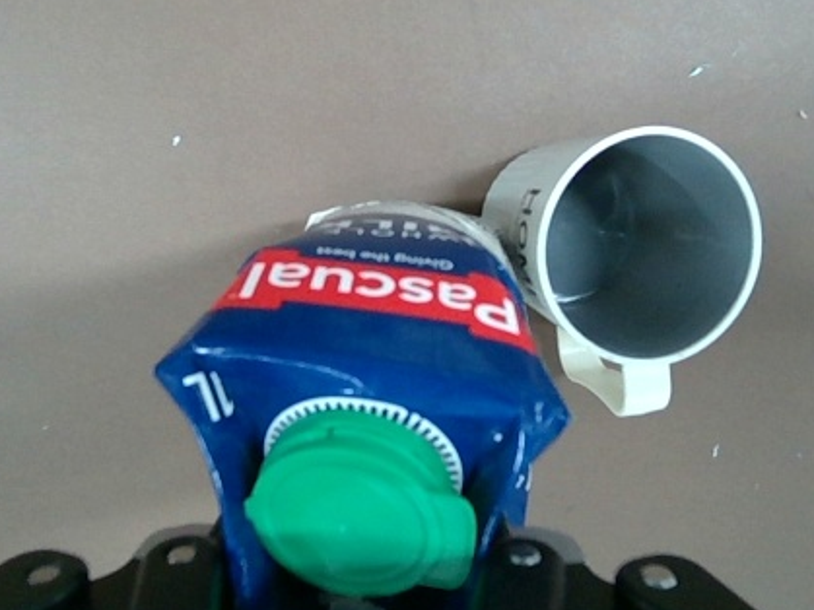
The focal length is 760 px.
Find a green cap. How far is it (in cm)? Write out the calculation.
Location: (354, 508)
Edges: (264, 461), (470, 558)
Apparent size = √((470 - 264)² + (558 - 461)²) = 228 px
Actual size ≈ 3.5 cm
Distance = focal length · actual size / apparent size = 760 · 3.5 / 228 = 11.7 cm
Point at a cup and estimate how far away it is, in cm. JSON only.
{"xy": [630, 230], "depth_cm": 34.0}
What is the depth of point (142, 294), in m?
0.326
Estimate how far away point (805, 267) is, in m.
0.369
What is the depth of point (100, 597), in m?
0.113
